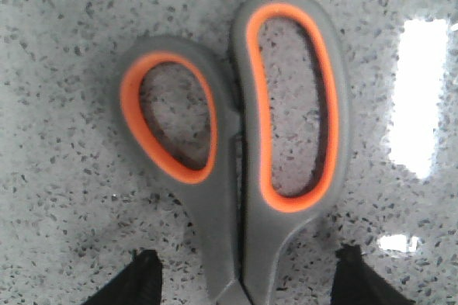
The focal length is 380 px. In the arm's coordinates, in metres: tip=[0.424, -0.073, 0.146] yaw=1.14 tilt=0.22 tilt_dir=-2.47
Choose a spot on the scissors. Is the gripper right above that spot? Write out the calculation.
Scissors: pixel (241, 252)
Where the gripper would land: (255, 255)
Gap right in the picture: about -0.005 m
Gap up in the picture: about 0.000 m
Picture right, in the arm's axes = (cos(yaw), sin(yaw)) = (cos(1.14), sin(1.14)) = (0.418, 0.909)
Picture up, in the arm's axes = (-sin(yaw), cos(yaw)) = (-0.909, 0.418)
Move = gap right * picture right + gap up * picture up = -0.005 * (0.418, 0.909) + 0.000 * (-0.909, 0.418) = (-0.002, -0.005) m
Goal = tip + move = (0.424, -0.073) + (-0.002, -0.005) = (0.422, -0.078) m
Distance to move = sqrt((-0.002)^2 + (-0.005)^2) = 0.005 m
Lined up (within 0.02 m)? 0.005 < 0.02, so yes
